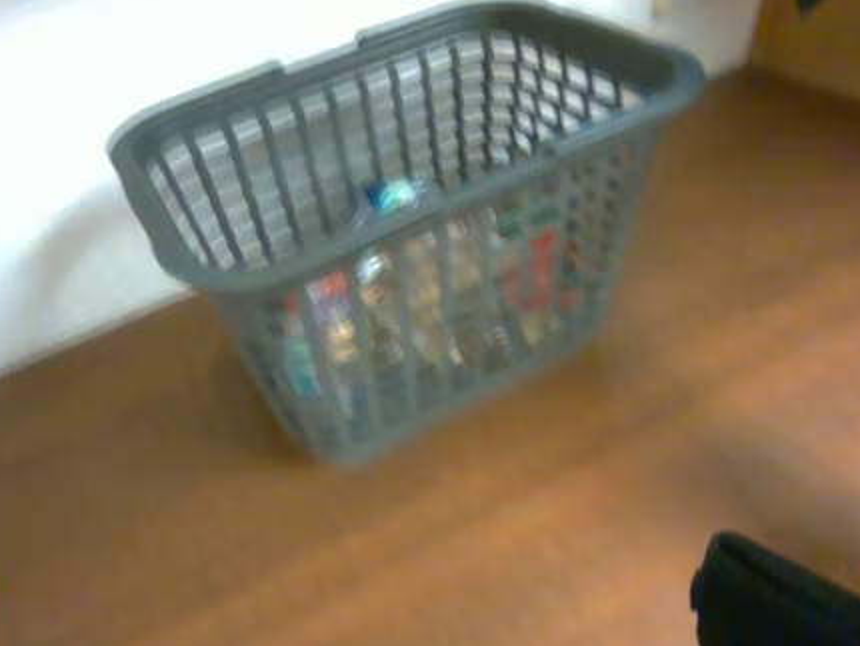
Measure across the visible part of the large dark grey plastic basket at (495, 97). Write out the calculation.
Real span ≈ 36.6 cm
Edge pixels: (363, 32), (532, 369)
Span in the image = √((532 - 363)² + (369 - 32)²) = 377 px
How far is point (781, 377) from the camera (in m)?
0.612
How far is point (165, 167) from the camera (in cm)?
59.0
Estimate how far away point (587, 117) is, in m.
0.604
